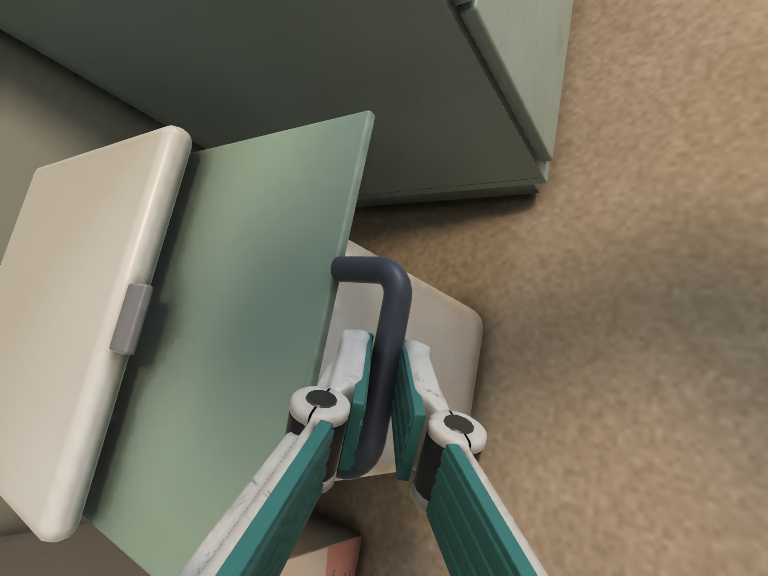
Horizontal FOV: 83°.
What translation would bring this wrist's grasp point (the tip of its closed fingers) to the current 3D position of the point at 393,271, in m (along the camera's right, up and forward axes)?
(0.005, 0.042, 0.008)

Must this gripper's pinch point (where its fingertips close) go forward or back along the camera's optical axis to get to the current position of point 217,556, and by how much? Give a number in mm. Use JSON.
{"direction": "back", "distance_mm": 98}

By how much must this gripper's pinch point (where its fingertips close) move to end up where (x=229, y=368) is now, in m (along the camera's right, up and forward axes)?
(-0.078, -0.005, 0.053)

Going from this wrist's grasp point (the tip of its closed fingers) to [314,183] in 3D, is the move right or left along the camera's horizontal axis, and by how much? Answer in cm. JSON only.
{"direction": "left", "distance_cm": 3.4}

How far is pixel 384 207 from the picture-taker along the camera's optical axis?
87.3cm

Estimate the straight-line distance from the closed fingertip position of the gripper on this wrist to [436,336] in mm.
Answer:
397

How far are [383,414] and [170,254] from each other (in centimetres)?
19.8

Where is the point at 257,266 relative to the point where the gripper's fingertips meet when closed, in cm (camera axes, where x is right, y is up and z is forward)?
(-6.6, 4.7, 6.2)

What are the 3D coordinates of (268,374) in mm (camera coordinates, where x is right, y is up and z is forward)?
(-55, -41, 204)

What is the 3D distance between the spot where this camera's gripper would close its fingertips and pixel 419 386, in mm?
30

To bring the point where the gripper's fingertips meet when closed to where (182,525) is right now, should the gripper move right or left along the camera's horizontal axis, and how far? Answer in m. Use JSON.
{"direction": "left", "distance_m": 0.097}

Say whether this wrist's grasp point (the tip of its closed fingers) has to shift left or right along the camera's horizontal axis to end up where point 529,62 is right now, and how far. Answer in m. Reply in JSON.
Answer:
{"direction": "right", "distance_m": 0.162}

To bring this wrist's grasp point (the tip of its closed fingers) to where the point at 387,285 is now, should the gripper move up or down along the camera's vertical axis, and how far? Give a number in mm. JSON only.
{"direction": "up", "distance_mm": 37}

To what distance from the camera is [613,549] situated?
20.62 inches

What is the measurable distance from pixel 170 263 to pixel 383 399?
0.191m

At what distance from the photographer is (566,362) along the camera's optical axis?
0.608 meters

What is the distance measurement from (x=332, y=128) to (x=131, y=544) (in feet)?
0.797

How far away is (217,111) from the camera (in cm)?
59.9

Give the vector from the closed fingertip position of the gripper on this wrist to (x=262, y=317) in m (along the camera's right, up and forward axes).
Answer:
(-0.060, 0.021, 0.049)

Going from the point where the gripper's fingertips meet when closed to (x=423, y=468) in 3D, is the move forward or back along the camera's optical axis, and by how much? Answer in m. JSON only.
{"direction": "back", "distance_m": 0.046}
